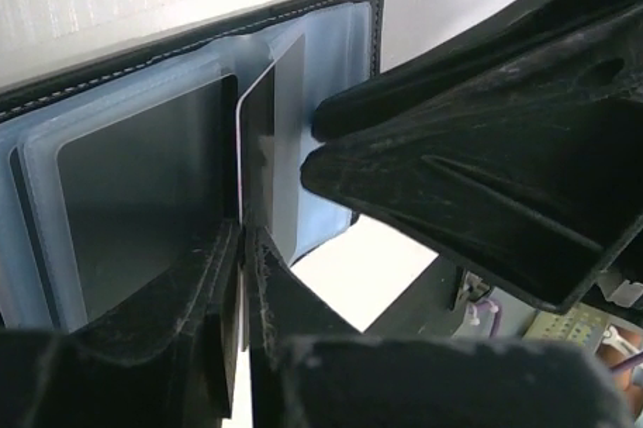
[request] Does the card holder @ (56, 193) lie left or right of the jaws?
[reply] left
